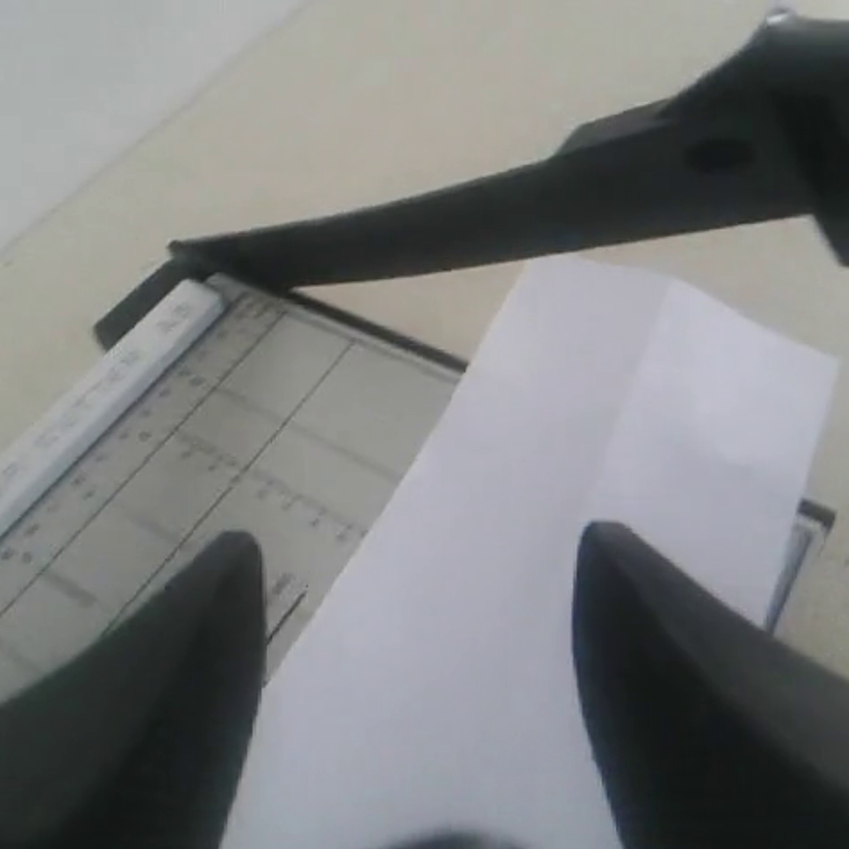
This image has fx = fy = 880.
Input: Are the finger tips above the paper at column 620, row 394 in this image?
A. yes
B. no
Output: B. no
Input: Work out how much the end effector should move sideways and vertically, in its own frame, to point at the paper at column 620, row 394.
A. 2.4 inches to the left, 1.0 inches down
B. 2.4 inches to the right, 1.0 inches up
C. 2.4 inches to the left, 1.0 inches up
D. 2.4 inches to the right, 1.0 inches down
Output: D. 2.4 inches to the right, 1.0 inches down
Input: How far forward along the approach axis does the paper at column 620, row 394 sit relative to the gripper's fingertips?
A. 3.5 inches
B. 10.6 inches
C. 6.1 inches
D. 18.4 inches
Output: C. 6.1 inches
